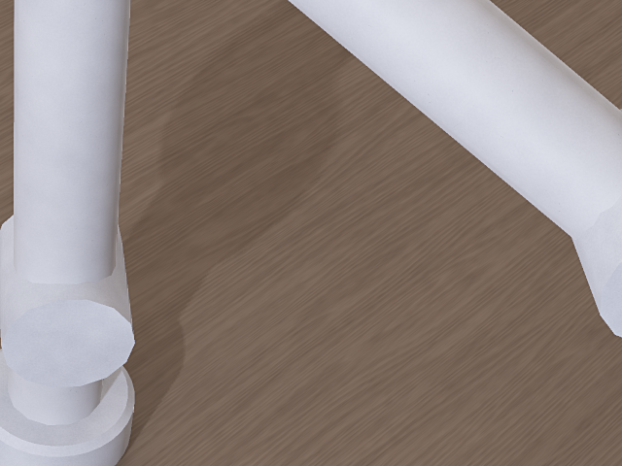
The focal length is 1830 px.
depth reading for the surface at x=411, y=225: 1.18 m.
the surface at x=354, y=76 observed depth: 1.28 m.
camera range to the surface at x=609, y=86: 1.32 m.
